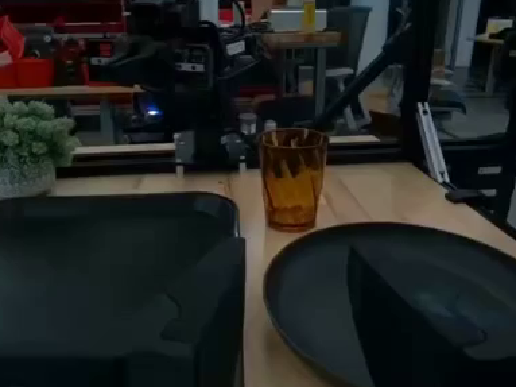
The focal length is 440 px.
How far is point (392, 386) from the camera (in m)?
0.081
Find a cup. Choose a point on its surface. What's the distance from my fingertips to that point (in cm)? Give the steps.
Where the fingertips would meet: at (305, 264), depth ≈ 11.0 cm
Cup: at (293, 149), depth ≈ 49.8 cm
Forward = object depth − fingertip depth = 49.8 − 11.0 = 38.8 cm
Right of the fingertips ≈ 2.2 cm
Down from the fingertips ≈ -6.3 cm
Distance = √(forward² + right² + down²) = √(38.8² + 2.2² + (-6.3)²) = 39.4 cm
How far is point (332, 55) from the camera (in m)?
2.792
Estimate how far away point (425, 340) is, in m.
0.068
